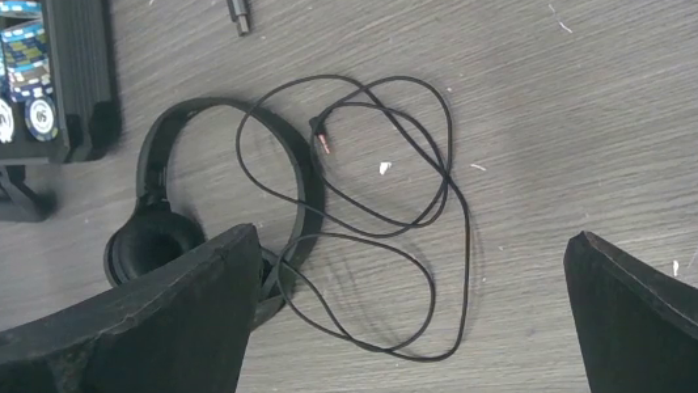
<question>left or right: which way must the black headband at (165,130) be moved to line up with the gripper?</question>
<answer>right</answer>
<question>is the black headphones at (157,235) down or up from the black headband at (165,130) in the photo? one word answer</question>
<answer>down</answer>
<question>Based on the image, should the gripper go right or left to line up with the black headphones at (157,235)?</question>
<answer>left</answer>
